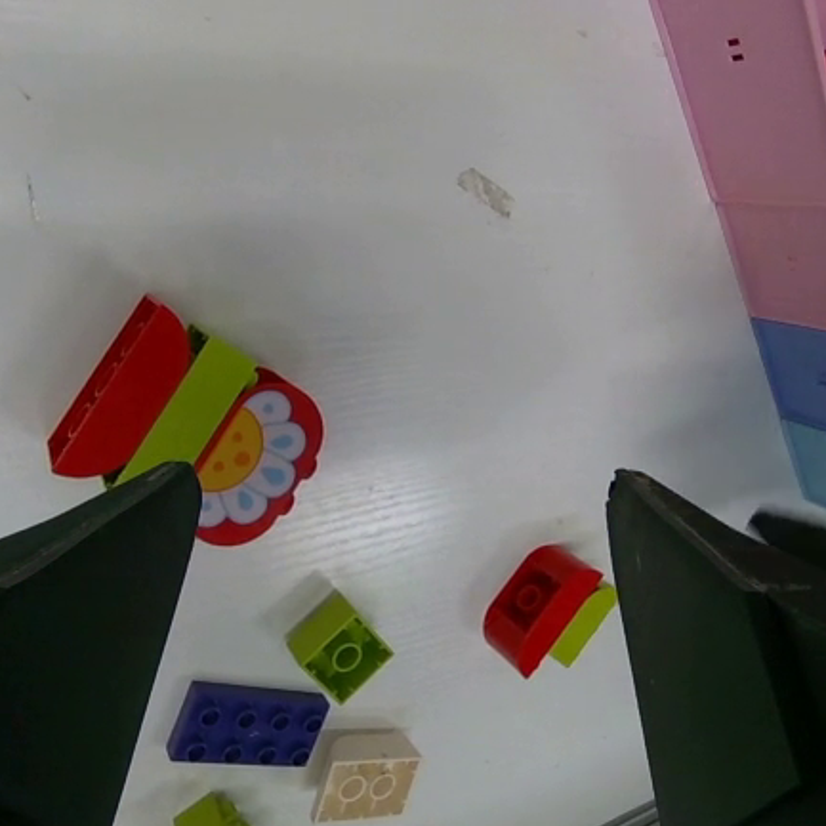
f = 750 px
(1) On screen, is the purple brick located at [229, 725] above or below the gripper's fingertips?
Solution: below
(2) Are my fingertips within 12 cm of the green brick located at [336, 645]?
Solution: no
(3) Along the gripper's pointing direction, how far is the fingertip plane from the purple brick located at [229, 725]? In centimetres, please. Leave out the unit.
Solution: 1.0
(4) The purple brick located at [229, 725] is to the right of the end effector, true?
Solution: no
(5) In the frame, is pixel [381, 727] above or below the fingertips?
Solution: below
